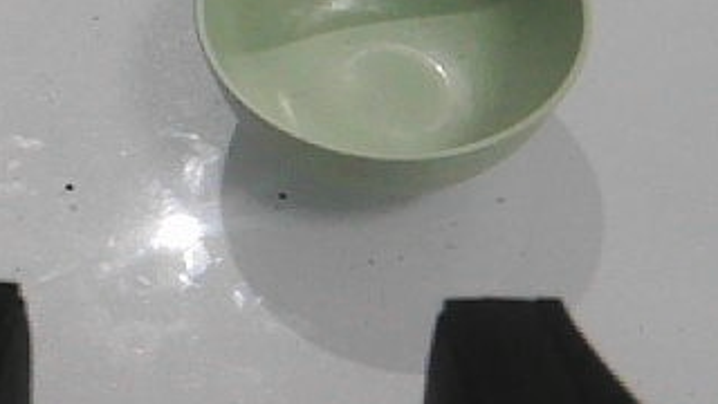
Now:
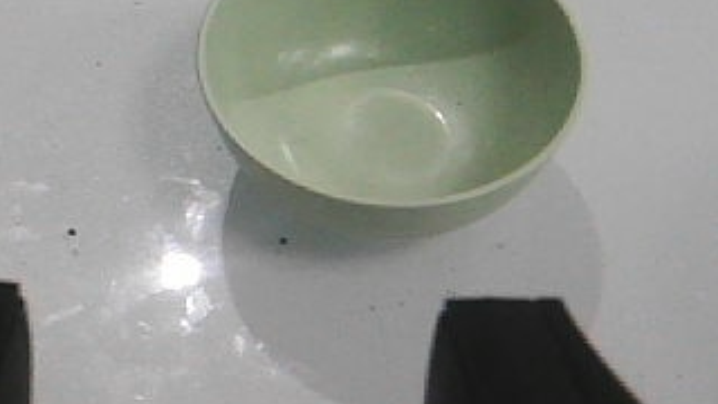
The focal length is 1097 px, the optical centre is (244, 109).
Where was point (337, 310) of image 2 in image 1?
[337, 265]
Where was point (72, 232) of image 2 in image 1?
[70, 187]
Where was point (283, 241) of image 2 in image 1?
[283, 196]
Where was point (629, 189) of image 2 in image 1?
[631, 143]
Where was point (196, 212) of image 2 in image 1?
[195, 166]
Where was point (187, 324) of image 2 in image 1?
[186, 278]
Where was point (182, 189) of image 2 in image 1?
[181, 144]
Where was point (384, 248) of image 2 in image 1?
[384, 202]
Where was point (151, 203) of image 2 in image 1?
[149, 157]
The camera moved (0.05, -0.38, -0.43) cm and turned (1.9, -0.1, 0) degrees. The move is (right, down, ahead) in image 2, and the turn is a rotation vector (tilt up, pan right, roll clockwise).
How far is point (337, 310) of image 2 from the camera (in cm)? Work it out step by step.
Same point in image 1: (337, 265)
Lens distortion: small
Without the rotation = (337, 265) rotated by (-1.9, 0.1, 0) degrees = (339, 302)
Disparity in y = 302 - 310 = -8 px, too small to triangulate
Depth: about 38.4 cm
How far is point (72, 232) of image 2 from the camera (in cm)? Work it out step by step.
Same point in image 1: (70, 187)
Lens distortion: small
Without the rotation = (70, 187) rotated by (-1.9, 0.1, 0) degrees = (71, 224)
Disparity in y = 224 - 232 = -8 px, too small to triangulate
Depth: about 41.0 cm
